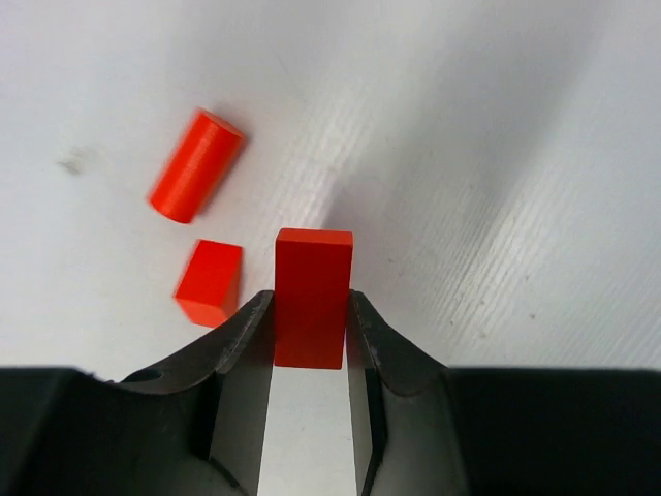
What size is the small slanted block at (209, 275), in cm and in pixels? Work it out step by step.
Real span ≈ 4.5 cm
Opposite edges: (201, 324), (216, 242)
Span in the image = sqrt((216 - 201)^2 + (324 - 242)^2) = 83 px
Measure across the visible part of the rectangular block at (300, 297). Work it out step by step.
Real span ≈ 2.5 cm
Opposite edges: (274, 296), (348, 301)
Span in the image = sqrt((348 - 274)^2 + (301 - 296)^2) = 74 px
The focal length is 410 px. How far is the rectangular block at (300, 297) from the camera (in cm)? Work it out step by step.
Distance = focal length * real span / span in the image = 410 * 2.5 / 74 = 13.9 cm
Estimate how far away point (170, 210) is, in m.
0.193
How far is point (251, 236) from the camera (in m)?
0.214
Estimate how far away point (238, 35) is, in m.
0.195
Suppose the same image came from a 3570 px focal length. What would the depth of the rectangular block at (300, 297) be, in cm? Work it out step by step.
Distance = focal length * real span / span in the image = 3570 * 2.5 / 74 = 120.6 cm
